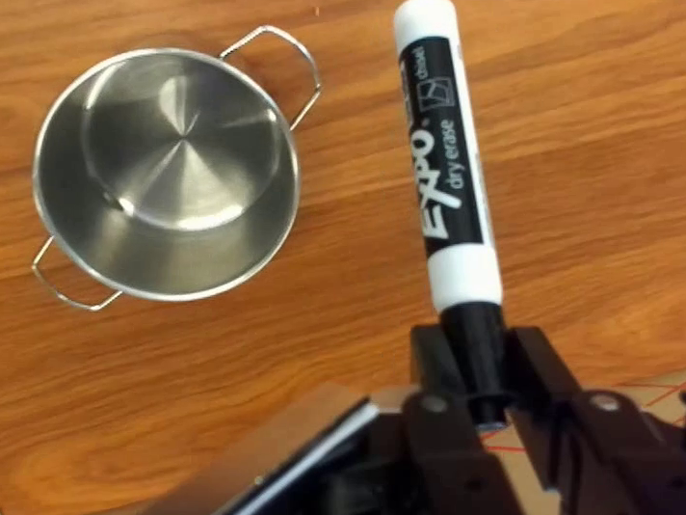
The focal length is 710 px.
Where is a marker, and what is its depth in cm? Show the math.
Position in the image: (464, 271)
Edge pixels: (419, 216), (486, 205)
Size in the image = sqrt((486 - 419)**2 + (216 - 205)**2) = 68 px
True size ~ 1.6 cm
Depth = focal length * true size / size in the image = 710 * 1.6 / 68 = 16.7 cm
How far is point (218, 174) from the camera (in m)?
0.323
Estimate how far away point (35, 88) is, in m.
0.298
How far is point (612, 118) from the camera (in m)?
0.337
